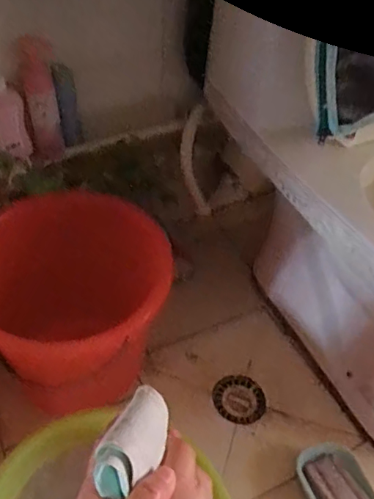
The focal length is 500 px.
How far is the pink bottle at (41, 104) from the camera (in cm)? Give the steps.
Endpoints: (31, 35), (48, 159)
Real span ~ 19.2 cm
Span in the image = sqrt((48 - 31)**2 + (159 - 35)**2) = 125 px
Distance = focal length * real span / span in the image = 500 * 19.2 / 125 = 76.8 cm
